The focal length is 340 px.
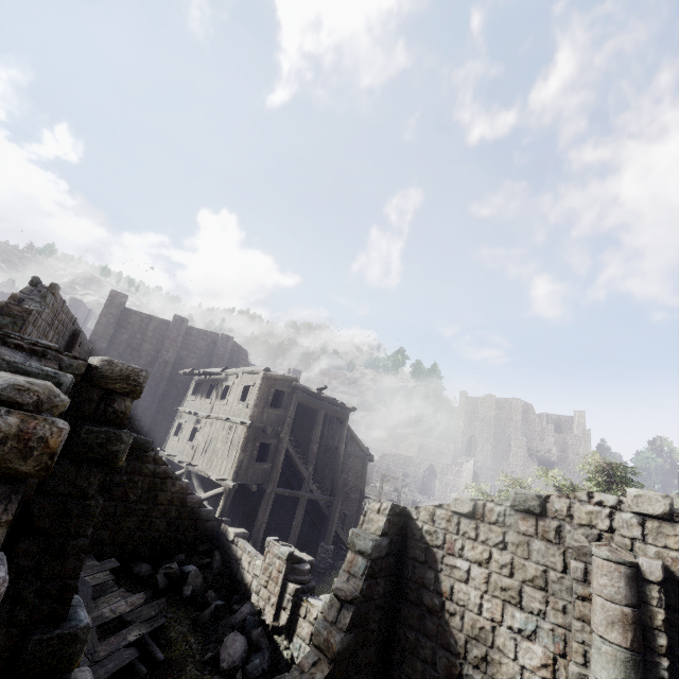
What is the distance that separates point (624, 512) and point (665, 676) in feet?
7.75

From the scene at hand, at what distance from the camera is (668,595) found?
19.4 ft

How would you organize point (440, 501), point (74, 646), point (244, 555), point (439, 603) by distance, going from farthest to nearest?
point (440, 501) > point (244, 555) > point (439, 603) > point (74, 646)

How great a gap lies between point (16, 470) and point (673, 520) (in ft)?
31.3

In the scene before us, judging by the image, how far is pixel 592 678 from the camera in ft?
19.1

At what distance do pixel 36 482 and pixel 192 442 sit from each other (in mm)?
17591

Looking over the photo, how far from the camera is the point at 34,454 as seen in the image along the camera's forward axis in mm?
2662

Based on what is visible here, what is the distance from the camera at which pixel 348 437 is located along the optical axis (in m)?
24.8

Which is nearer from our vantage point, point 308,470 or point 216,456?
point 216,456

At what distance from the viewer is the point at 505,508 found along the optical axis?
8.02 meters

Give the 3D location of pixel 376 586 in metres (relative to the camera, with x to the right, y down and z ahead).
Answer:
(0.91, 6.14, 8.45)

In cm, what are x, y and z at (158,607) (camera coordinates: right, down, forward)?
(-524, 776, 984)

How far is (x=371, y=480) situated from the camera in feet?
156

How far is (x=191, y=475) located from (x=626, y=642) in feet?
61.8

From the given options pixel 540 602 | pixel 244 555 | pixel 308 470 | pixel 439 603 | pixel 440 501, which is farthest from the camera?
pixel 440 501

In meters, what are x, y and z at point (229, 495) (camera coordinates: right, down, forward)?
(-5.15, 7.34, 15.91)

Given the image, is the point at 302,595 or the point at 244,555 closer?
the point at 302,595

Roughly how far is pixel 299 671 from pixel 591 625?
5.87 m

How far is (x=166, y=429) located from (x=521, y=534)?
28.3 metres

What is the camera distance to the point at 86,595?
915 centimetres

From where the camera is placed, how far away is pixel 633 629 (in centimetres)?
568

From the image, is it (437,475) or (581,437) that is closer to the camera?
(437,475)

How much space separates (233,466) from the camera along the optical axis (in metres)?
16.4
